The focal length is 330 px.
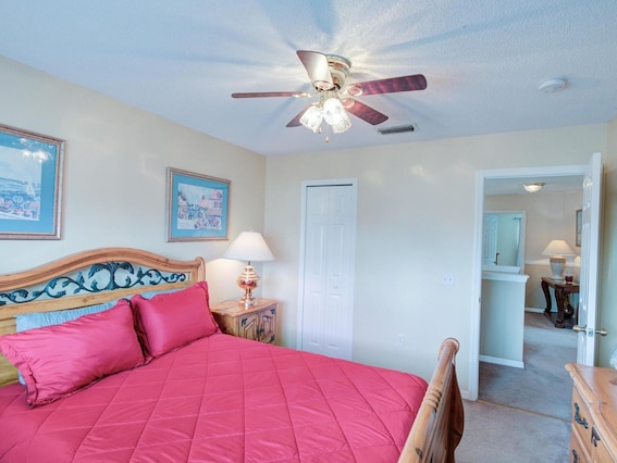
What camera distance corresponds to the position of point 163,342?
2.23m

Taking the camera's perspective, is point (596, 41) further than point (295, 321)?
No

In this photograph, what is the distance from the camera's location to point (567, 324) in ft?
18.3

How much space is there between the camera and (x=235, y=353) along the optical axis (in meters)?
2.27

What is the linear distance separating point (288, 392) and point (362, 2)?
6.13 feet

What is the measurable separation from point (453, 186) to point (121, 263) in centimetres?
297

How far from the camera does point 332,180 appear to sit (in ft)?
12.4

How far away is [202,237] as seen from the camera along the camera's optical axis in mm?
3232

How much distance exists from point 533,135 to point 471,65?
149 cm

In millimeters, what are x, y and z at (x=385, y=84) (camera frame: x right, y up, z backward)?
(360, 686, -1547)

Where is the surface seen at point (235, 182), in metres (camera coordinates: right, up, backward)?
(-0.81, 0.55, -3.68)

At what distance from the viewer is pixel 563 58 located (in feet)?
5.70

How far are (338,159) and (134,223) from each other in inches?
86.3

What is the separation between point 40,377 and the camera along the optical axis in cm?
161

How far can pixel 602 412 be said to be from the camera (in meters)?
1.28

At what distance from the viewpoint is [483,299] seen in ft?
13.6

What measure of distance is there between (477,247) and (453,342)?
1335 millimetres

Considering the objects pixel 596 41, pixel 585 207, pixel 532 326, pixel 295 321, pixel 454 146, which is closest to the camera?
pixel 596 41

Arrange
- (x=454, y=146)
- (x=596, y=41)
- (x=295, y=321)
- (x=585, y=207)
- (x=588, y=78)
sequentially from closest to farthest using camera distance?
1. (x=596, y=41)
2. (x=588, y=78)
3. (x=585, y=207)
4. (x=454, y=146)
5. (x=295, y=321)

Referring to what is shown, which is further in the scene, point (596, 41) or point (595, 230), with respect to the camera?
point (595, 230)

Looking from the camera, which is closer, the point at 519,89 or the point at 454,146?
the point at 519,89

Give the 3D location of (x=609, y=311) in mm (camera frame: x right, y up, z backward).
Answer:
(2240, -596, -2411)

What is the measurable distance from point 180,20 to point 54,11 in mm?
554
